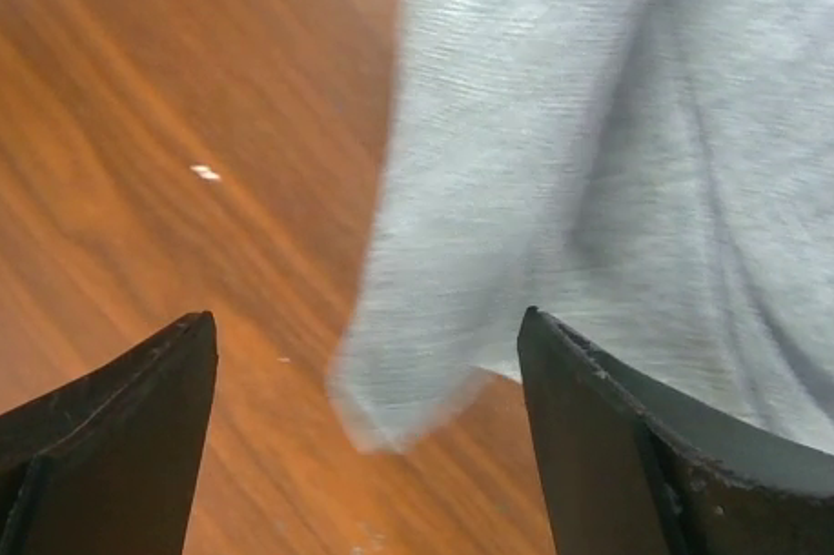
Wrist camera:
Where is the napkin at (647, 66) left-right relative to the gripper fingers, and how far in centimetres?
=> 6.0 centimeters to the right or so.
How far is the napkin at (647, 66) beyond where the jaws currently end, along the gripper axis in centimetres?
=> 4.3 centimeters more.
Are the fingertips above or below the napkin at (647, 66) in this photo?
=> The fingertips appear below the napkin at (647, 66) in the photo.
